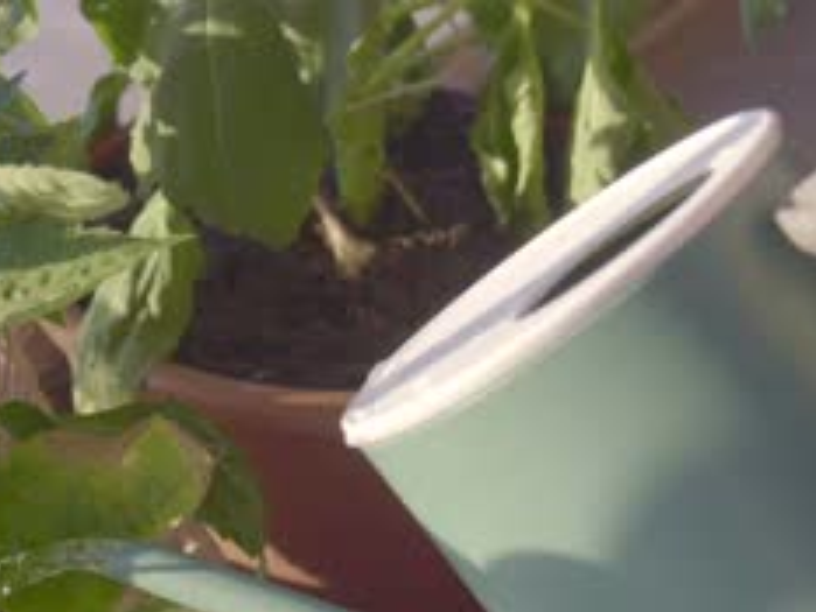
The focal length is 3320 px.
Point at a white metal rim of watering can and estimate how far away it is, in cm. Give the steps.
Position in the image: (551, 260)
Opposite edges: (348, 438), (775, 120)
Span in the image = sqrt((775 - 348)^2 + (438 - 120)^2) = 532 px
True span ≈ 12.8 cm
Distance = focal length * true span / span in the image = 3320 * 12.8 / 532 = 79.9 cm
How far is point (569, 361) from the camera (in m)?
0.774
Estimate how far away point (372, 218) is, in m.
1.378
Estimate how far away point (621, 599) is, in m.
0.805
